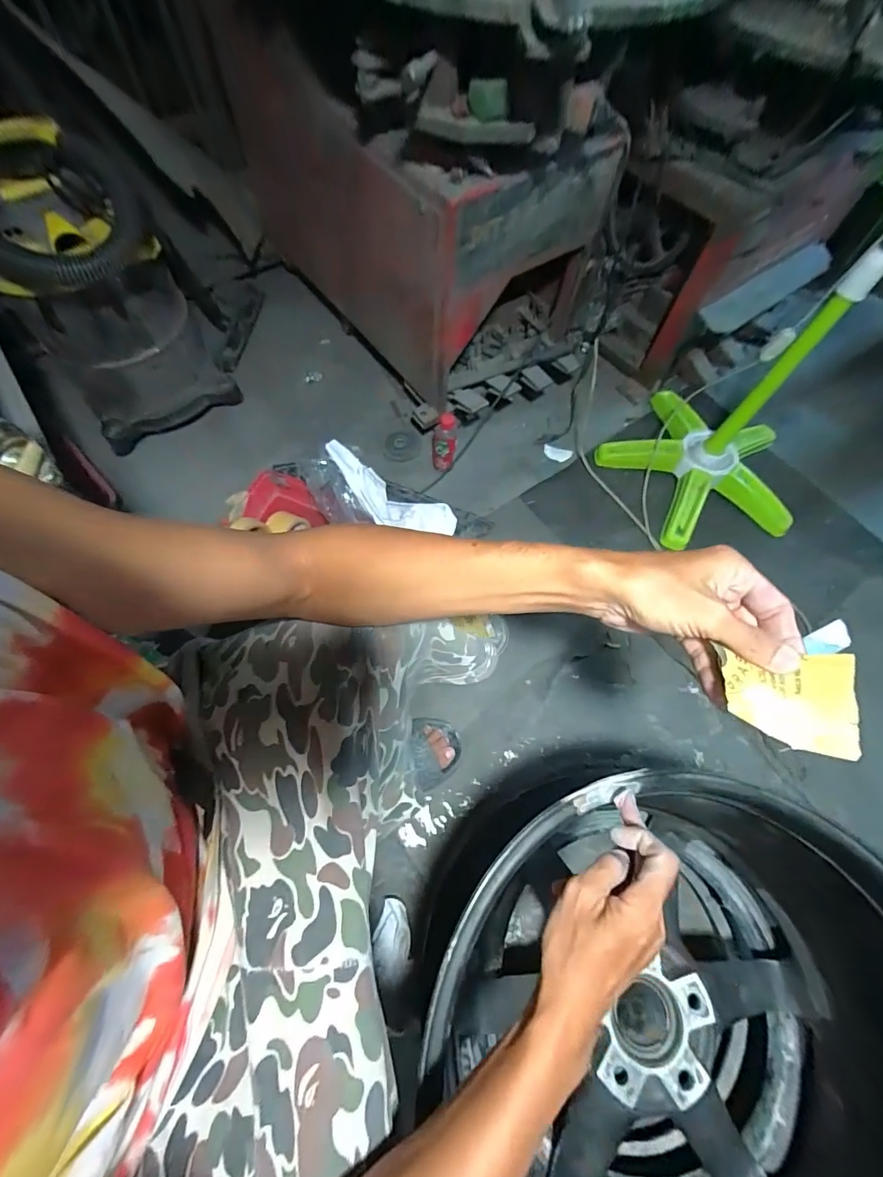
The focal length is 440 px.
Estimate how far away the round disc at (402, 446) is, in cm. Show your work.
Opposite edges: (384, 446), (421, 446)
Real span ≈ 8.8 cm
Span in pixels = 421 - 384 = 37 px
Depth = focal length · real span / span in pixels = 440 · 8.8 / 37 = 104.6 cm
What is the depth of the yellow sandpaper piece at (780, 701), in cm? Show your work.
Opposite edges: (726, 705), (858, 705)
Real span ≈ 8.0 cm
Span in pixels = 858 - 726 = 132 px
Depth = focal length · real span / span in pixels = 440 · 8.0 / 132 = 26.7 cm
